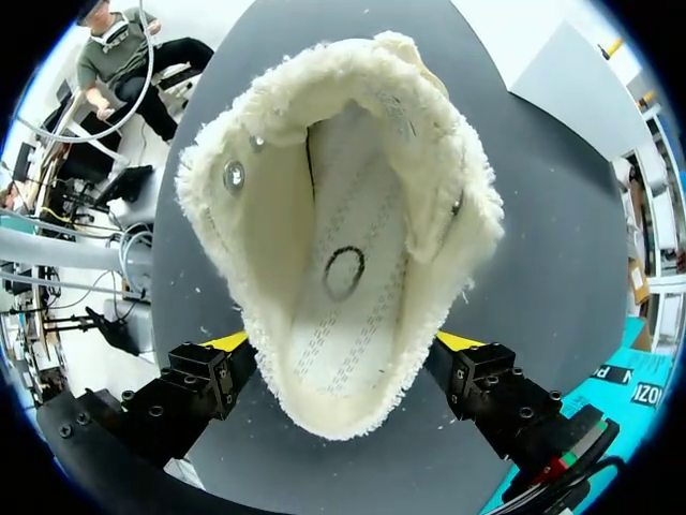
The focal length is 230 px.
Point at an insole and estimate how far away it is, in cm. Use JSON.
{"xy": [351, 295], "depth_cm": 13.7}
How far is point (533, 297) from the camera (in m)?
0.142
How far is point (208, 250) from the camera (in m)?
0.057
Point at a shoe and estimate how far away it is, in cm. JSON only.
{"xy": [348, 217], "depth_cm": 14.4}
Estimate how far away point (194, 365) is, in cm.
6.2
